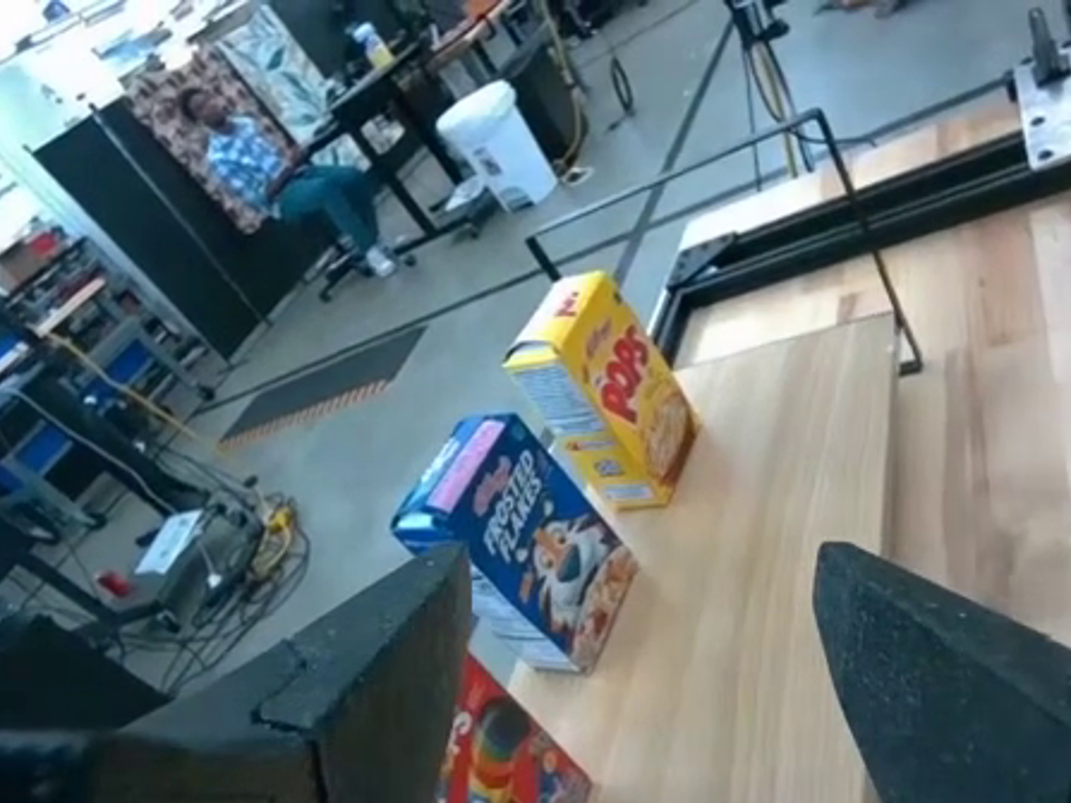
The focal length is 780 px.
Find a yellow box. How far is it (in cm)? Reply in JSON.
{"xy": [585, 363], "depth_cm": 40.9}
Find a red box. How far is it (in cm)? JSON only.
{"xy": [511, 794], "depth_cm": 30.1}
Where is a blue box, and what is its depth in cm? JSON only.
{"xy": [497, 502], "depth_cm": 36.0}
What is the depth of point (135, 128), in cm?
477.2
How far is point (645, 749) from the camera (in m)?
0.345
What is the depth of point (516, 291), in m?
3.403
